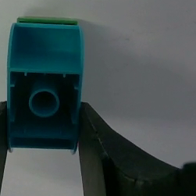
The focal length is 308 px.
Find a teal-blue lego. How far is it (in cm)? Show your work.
Location: (45, 76)
Opposite edges: (7, 82), (81, 86)
Span in the image = √((81 - 7)² + (86 - 82)²) = 74 px
Real span ≈ 3.1 cm
Depth = focal length · real span / span in the image = 308 · 3.1 / 74 = 12.9 cm
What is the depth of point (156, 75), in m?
0.182
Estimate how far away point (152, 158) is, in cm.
8.2
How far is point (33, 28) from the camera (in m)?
0.140
